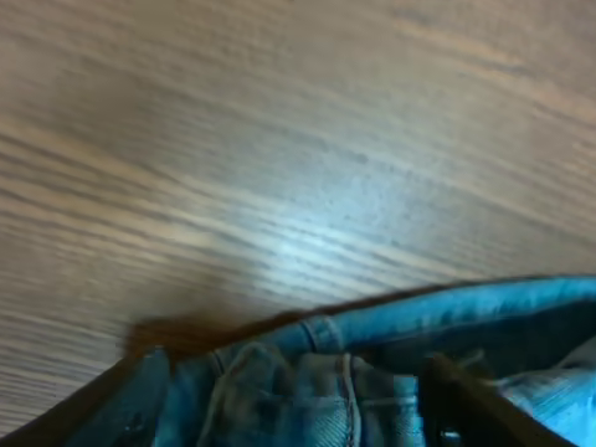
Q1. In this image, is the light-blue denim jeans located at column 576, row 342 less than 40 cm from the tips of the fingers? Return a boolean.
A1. True

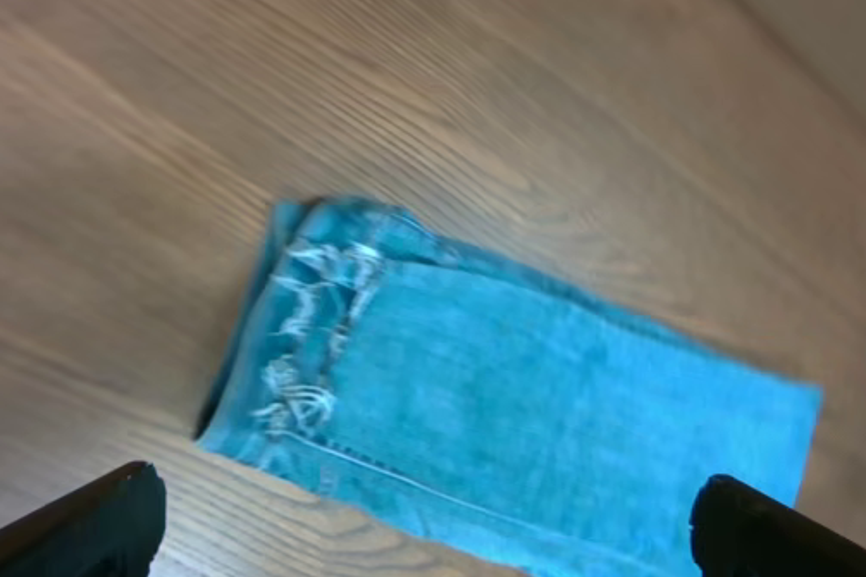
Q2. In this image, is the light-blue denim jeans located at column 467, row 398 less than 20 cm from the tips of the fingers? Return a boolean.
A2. False

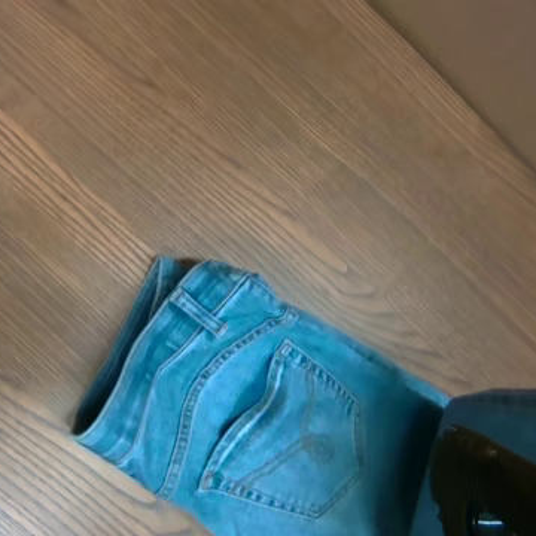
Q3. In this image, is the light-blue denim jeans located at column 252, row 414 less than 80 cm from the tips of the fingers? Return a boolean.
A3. True

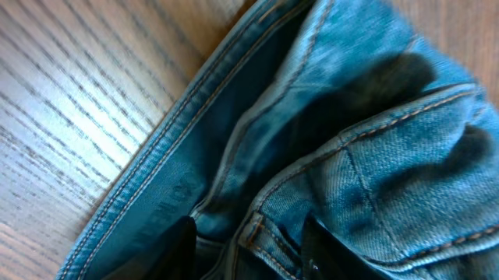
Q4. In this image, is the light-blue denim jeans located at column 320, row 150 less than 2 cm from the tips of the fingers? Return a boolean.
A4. False

